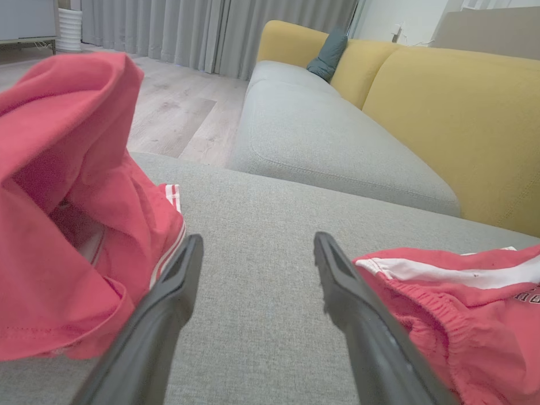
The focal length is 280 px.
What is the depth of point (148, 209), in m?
0.210
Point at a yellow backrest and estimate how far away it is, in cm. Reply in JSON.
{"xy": [510, 121], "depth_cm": 62.9}
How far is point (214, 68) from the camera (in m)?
3.380
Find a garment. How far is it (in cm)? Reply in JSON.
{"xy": [27, 178], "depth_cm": 13.9}
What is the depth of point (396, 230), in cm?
36.7
